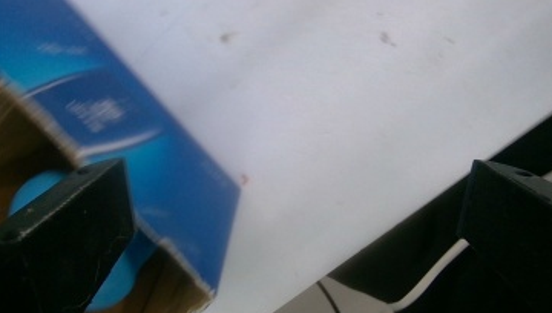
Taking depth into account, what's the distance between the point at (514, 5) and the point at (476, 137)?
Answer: About 120 millimetres.
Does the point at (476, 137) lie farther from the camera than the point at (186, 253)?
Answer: Yes.
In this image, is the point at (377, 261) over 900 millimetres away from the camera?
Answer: No.
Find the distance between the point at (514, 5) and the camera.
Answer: About 301 millimetres.
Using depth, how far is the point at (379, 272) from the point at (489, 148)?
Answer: About 233 millimetres.
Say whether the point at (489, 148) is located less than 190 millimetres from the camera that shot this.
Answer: No.
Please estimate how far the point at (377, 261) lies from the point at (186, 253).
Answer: About 360 millimetres.
